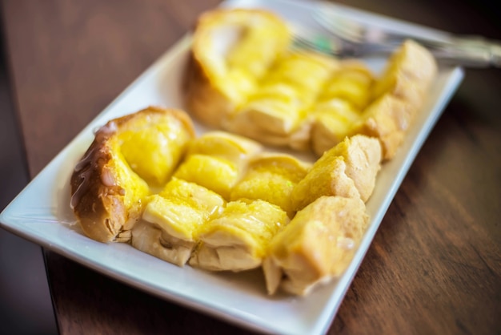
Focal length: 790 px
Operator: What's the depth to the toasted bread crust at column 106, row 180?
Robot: approx. 45.0 cm
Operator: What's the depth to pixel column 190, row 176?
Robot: approx. 48.1 cm
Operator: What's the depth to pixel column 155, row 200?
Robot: approx. 45.0 cm
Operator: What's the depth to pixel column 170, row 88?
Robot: approx. 56.4 cm
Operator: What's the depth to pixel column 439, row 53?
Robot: approx. 59.2 cm
